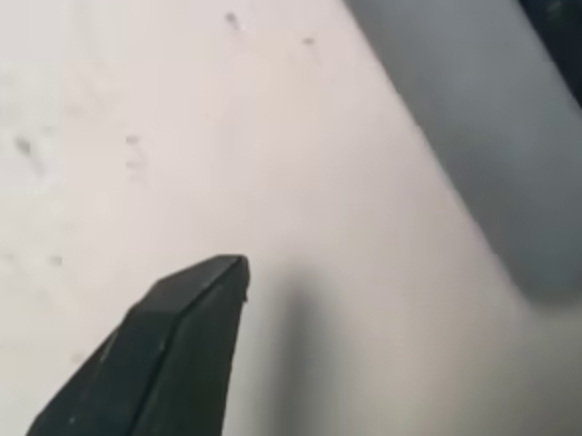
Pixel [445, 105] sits 14 cm from the camera.
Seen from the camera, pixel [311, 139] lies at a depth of 15 cm.
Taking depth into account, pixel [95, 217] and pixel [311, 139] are 4 cm apart.
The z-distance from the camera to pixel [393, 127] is 15 cm.
